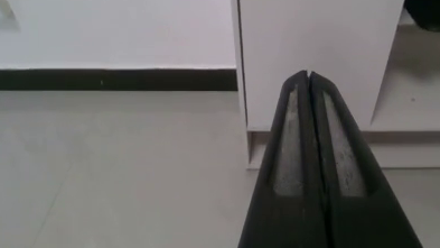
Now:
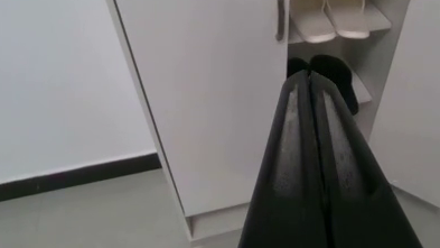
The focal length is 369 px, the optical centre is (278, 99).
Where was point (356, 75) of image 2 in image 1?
out of view
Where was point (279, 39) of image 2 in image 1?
out of view
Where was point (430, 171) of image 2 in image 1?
out of view
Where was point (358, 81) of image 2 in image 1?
out of view
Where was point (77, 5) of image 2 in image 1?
out of view
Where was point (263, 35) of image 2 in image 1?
out of view
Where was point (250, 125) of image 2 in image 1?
out of view
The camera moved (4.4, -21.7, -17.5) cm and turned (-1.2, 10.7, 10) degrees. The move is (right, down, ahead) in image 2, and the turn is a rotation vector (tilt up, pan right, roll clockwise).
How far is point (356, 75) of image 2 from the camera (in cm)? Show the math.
In image 1: out of view, so can't triangulate
Depth by eye ~ 93.2 cm
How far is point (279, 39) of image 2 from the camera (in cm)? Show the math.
In image 1: out of view, so can't triangulate
Depth by eye ~ 58.4 cm
